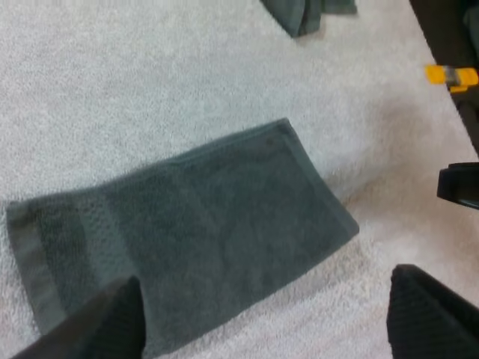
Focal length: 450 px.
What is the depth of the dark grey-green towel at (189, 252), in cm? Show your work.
Physical size ~ 14.5 cm
Opposite edges: (161, 162), (213, 329)
Size in pixels = sqrt((213 - 161)**2 + (329 - 162)**2) = 175 px
Depth = focal length * physical size / size in pixels = 450 * 14.5 / 175 = 37.3 cm
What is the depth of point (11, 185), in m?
0.325
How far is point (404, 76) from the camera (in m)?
0.609
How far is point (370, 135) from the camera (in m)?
0.541
